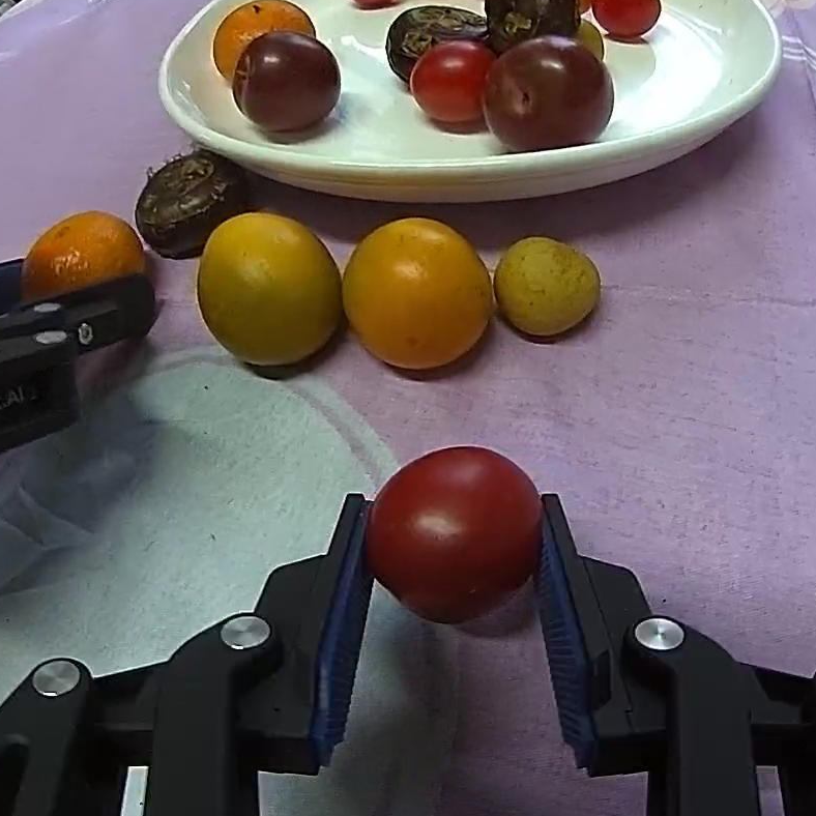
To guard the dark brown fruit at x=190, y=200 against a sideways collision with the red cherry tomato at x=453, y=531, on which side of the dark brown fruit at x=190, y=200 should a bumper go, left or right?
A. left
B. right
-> B. right
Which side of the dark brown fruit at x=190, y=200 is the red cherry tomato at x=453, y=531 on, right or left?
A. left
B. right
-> B. right
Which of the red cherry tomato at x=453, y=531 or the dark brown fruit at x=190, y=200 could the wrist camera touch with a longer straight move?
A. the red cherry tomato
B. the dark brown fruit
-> B. the dark brown fruit
